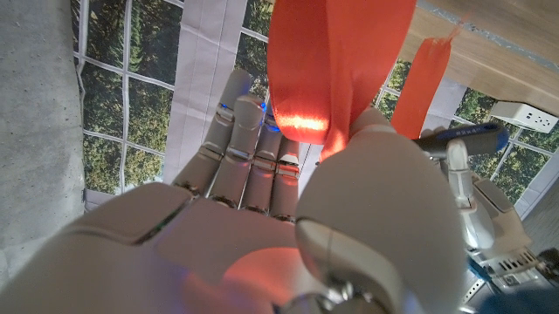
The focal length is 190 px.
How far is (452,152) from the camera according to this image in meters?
0.213

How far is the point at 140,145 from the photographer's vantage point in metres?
0.624

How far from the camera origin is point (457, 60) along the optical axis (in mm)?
452

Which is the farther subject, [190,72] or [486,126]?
[190,72]

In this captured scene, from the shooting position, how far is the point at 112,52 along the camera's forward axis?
1.748 ft

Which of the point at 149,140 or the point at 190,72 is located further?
the point at 149,140

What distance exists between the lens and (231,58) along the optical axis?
21.91 inches

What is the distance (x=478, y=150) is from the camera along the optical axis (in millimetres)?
216

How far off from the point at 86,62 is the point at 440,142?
2.740 feet

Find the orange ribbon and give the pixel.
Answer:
(336,61)

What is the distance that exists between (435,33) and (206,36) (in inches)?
21.16

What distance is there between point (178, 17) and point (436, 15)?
580mm

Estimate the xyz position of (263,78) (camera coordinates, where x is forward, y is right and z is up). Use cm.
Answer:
(57.3, -5.8, 23.2)

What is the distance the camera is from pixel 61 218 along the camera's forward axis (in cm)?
70.0

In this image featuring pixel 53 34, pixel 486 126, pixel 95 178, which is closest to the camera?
pixel 486 126

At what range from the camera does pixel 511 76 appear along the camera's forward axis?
17.09 inches

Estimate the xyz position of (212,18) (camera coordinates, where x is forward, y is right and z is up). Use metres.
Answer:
(0.522, -0.189, 0.361)
